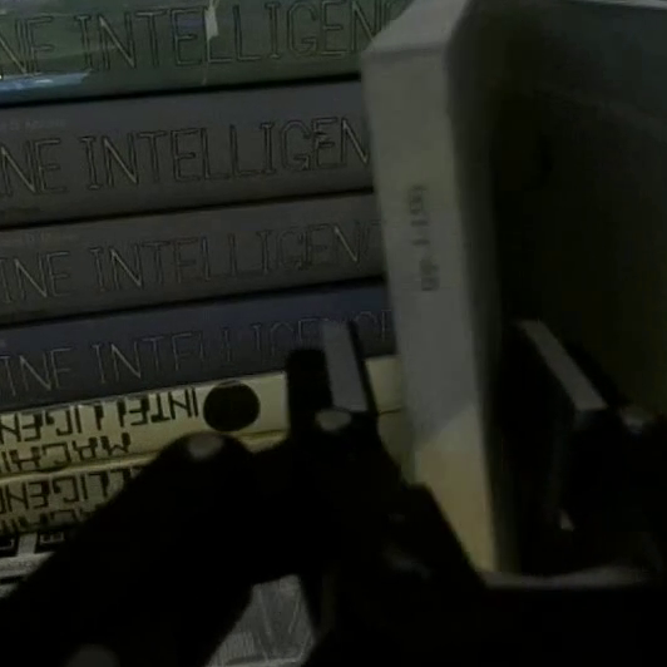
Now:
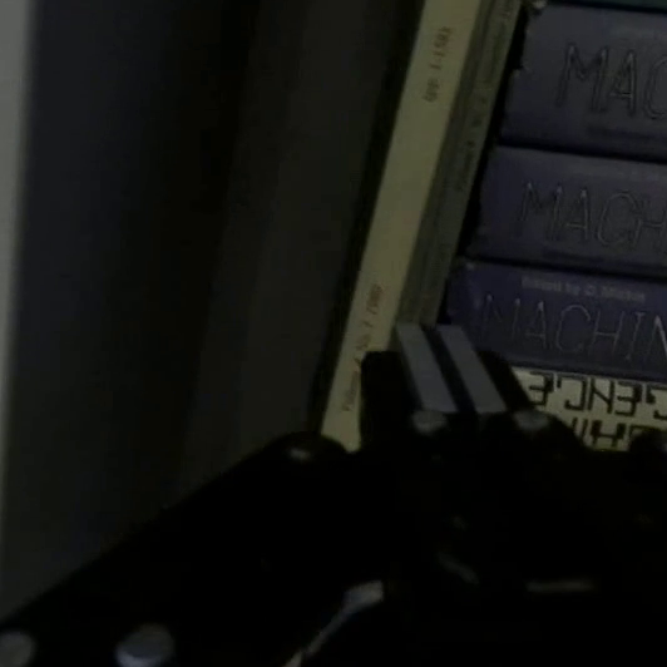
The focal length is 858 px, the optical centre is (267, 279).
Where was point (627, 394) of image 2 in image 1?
[30, 421]
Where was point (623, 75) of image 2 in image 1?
out of view
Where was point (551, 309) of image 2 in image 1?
out of view
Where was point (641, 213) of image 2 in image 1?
out of view
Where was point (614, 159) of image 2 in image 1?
out of view
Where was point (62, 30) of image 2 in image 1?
out of view
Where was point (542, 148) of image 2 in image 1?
out of view
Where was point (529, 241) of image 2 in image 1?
out of view
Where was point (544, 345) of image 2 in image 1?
out of view
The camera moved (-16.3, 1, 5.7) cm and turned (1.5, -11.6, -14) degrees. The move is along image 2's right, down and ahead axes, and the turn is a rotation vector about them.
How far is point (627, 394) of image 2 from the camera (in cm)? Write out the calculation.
Match in image 1: (30, 421)
Lens distortion: small
Without the rotation = (30, 421) rotated by (-1.5, 11.6, 14) degrees = (179, 399)
Parallax in x = 179 - 627 = -448 px
Pixels from centre = 179 - 267 = -88 px
Depth = (focal length * move right - pixels from centre * move ahead) / parallax = (858 * (-16.3) - (-88) * 5.7) / (-448) = (-13985.4 - (-501.6)) / (-448) = -13483.8 / (-448) = 30.1 cm
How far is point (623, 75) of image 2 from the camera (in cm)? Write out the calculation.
Match in image 1: out of view, so can't triangulate
Depth ≈ 25.7 cm
